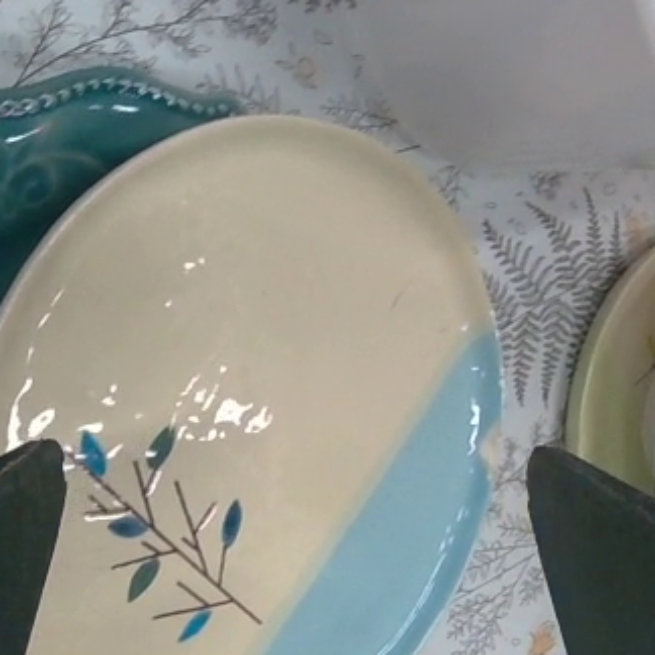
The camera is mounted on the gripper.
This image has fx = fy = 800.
<question>In the direction the gripper is pointing, how far off is the plate at pixel <251, 340>?</question>
<answer>about 7.7 cm</answer>
<question>For this frame, decide whether the end effector is aligned with the plate at pixel <251, 340> to within 2 cm.</question>
<answer>no</answer>
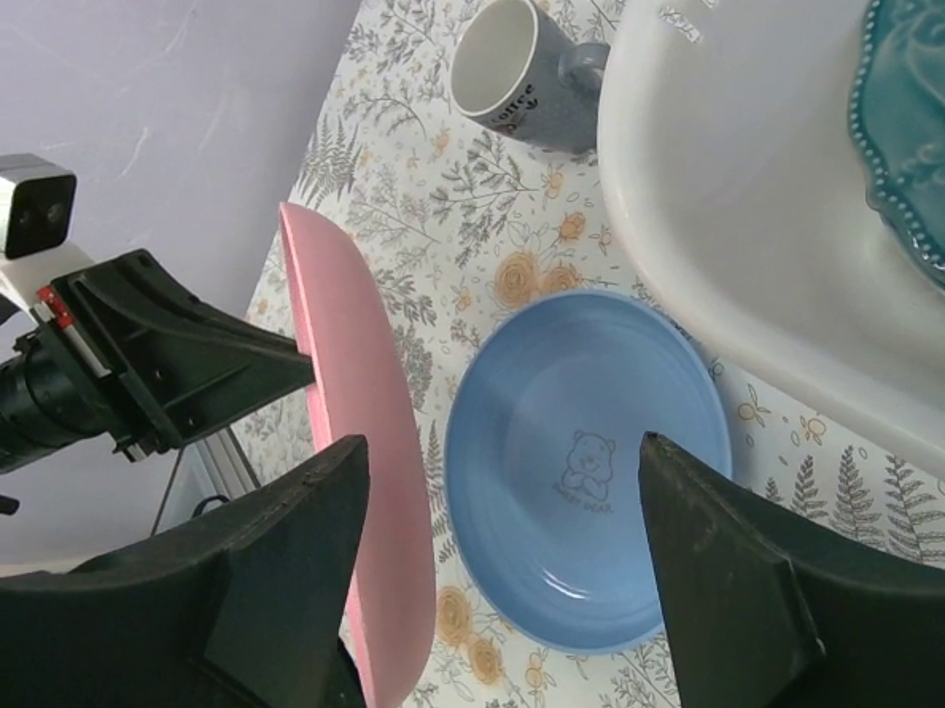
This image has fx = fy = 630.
<question>In the direction the gripper is pointing, how far off is the blue plate at pixel <584, 373>?</question>
<answer>about 15.7 cm</answer>
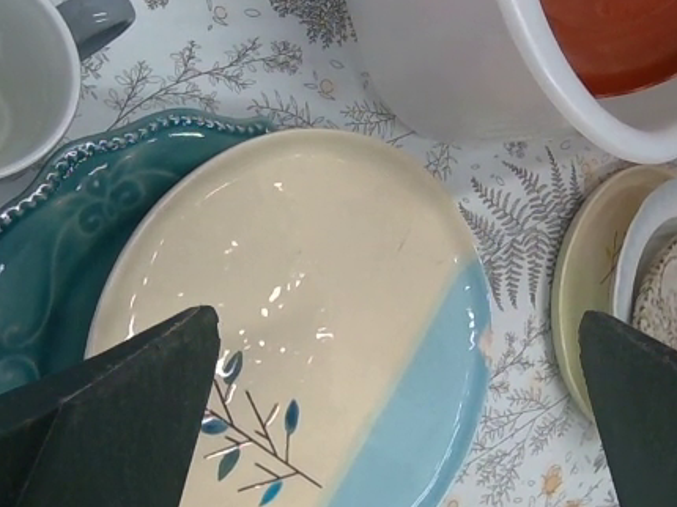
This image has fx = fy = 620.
<question>In the direction the gripper is pointing, how far off is the scalloped teal plate at pixel <35, 266>?</question>
<answer>about 4.8 cm</answer>
